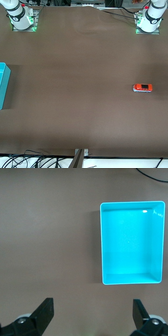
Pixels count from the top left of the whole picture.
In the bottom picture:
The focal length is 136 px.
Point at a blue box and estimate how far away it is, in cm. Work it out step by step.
Location: (132, 279)
Edges: (132, 201), (134, 283)
Span in the image = sqrt((134 - 132)^2 + (283 - 201)^2) = 82 px
True span ≈ 31.8 cm
Distance = focal length * true span / span in the image = 136 * 31.8 / 82 = 52.7 cm
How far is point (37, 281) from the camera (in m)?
0.655
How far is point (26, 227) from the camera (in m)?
0.612
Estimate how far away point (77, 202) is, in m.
0.593
